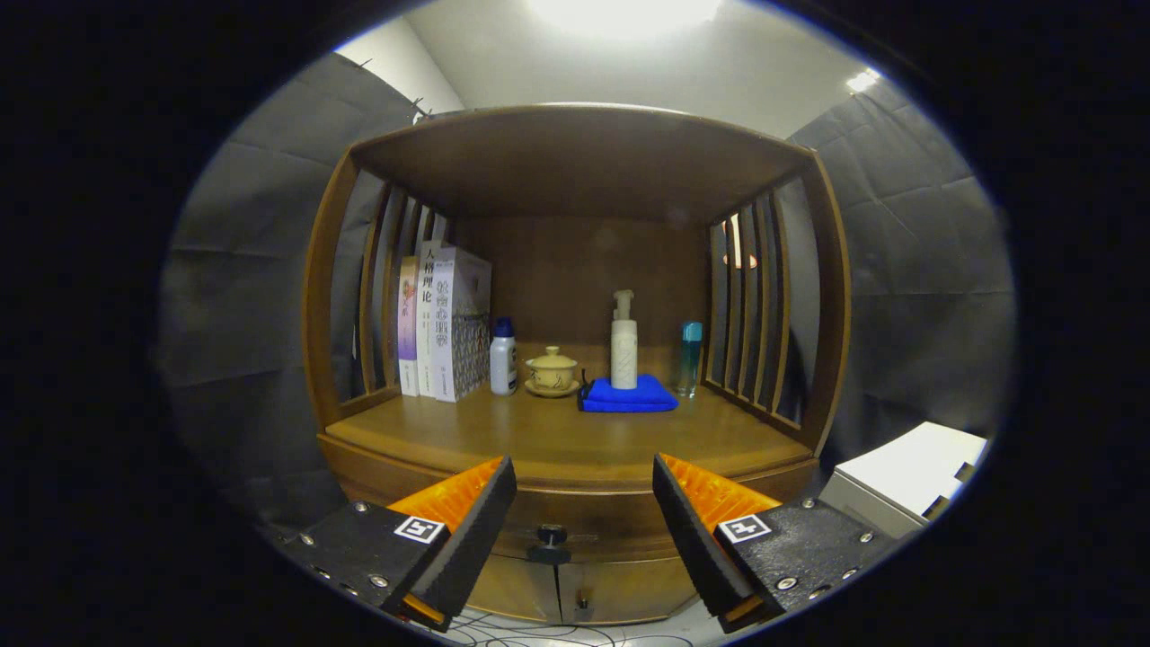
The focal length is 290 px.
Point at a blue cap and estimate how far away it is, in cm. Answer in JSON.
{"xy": [505, 327], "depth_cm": 43.7}
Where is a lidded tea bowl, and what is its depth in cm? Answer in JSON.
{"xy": [552, 371], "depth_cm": 43.3}
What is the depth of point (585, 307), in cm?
55.5
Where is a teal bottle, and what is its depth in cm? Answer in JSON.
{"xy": [690, 358], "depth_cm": 46.5}
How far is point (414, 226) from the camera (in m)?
0.390
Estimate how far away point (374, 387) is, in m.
0.327
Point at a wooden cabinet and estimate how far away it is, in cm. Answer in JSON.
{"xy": [576, 170], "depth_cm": 33.4}
